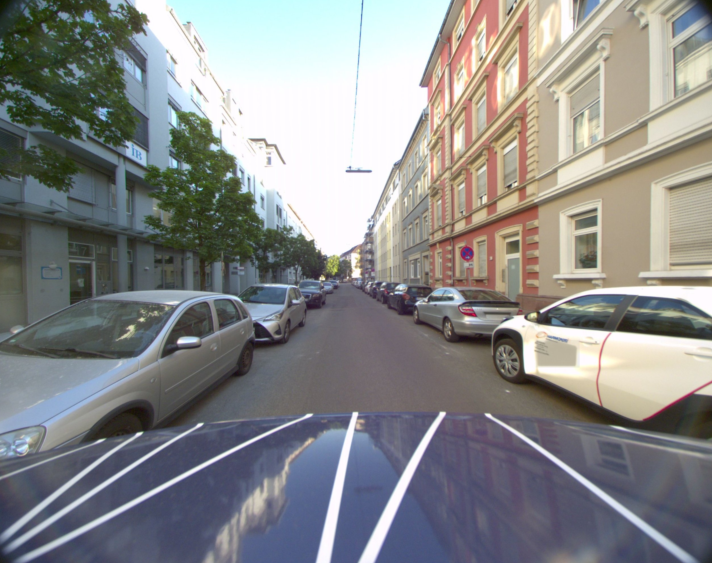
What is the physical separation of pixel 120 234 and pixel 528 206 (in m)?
15.4

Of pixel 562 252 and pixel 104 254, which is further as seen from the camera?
pixel 104 254

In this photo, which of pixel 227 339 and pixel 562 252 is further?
pixel 562 252

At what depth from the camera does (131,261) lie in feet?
39.5

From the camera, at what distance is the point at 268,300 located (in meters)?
8.95

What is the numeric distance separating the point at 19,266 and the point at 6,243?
953 mm

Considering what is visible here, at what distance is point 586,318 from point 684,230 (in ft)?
17.1

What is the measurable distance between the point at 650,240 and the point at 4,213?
15.7m

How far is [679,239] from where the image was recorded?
541 centimetres

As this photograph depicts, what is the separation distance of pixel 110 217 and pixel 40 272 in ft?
11.8

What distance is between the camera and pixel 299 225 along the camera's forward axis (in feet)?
183

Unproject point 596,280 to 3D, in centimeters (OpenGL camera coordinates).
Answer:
(639, 3, -685)

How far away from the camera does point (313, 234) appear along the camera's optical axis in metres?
76.9

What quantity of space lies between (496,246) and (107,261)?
1875 cm

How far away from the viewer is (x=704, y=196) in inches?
198

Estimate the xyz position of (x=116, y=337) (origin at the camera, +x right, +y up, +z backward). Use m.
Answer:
(-2.43, -0.57, -2.63)

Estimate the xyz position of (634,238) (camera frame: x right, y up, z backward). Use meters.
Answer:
(6.58, 1.01, -6.09)

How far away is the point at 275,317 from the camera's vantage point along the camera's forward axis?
20.8 ft

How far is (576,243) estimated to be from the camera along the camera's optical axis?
7.91m

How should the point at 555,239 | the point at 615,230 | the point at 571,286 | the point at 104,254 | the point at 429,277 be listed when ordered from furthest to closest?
the point at 429,277, the point at 104,254, the point at 555,239, the point at 571,286, the point at 615,230

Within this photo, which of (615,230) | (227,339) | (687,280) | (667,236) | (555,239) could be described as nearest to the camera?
(227,339)

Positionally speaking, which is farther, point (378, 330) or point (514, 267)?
point (514, 267)

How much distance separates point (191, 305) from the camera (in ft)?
12.0
